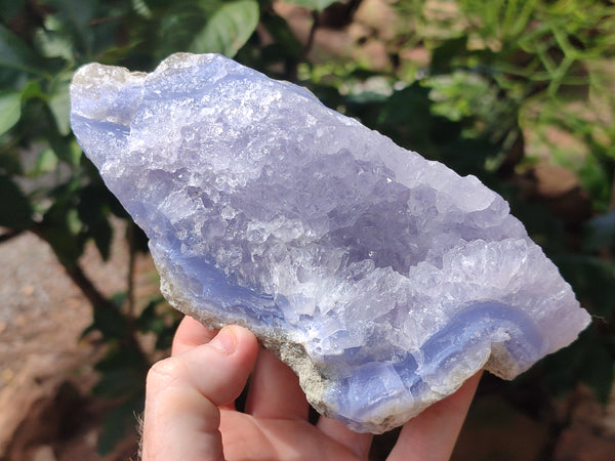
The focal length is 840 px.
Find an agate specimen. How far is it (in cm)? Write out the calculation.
Position in the image: (321, 235)
Endpoints: (71, 91), (538, 358)
Apparent size = √((538 − 71)² + (358 − 91)²) = 538 px
True size ≈ 17.3 cm
Depth = focal length × true size / apparent size = 840 × 17.3 / 538 = 27.0 cm
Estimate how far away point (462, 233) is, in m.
0.276
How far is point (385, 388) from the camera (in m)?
0.260
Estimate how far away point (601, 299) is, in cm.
38.8
